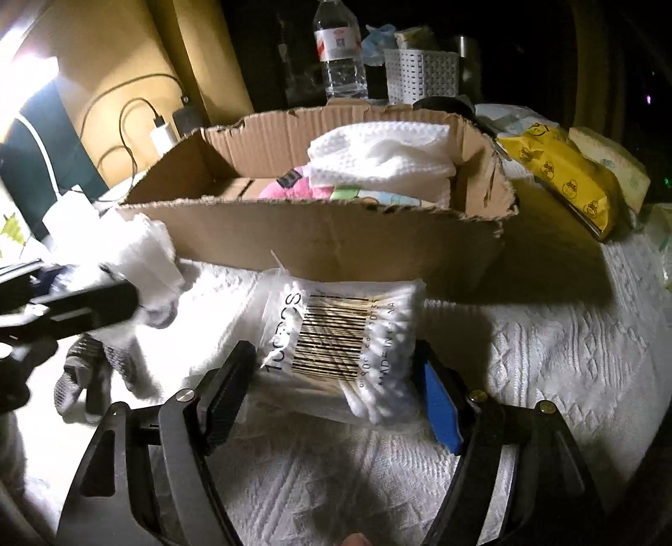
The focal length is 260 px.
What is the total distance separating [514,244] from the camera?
6.10 inches

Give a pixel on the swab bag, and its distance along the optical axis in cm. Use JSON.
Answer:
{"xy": [336, 336], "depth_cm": 10.1}

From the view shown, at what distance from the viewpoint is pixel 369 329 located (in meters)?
0.099

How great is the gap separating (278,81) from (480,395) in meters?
0.518

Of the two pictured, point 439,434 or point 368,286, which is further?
point 368,286

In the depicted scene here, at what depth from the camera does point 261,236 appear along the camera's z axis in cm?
12.6

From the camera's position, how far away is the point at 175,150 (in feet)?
0.654

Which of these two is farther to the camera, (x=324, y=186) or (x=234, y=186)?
(x=234, y=186)

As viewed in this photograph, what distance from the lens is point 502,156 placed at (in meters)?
0.236

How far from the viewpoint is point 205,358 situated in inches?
5.26

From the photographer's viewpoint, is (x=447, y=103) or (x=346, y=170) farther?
(x=447, y=103)

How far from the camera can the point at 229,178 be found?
25.1cm

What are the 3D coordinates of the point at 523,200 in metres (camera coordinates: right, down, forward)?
(0.176, -0.068, 0.184)

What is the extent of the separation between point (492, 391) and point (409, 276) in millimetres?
74

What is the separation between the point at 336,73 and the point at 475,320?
1.127 ft

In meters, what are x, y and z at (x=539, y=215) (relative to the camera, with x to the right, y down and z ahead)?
(0.181, -0.052, 0.170)

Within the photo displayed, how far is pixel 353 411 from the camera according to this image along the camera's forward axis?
0.085 meters

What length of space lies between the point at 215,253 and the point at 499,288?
0.608 ft
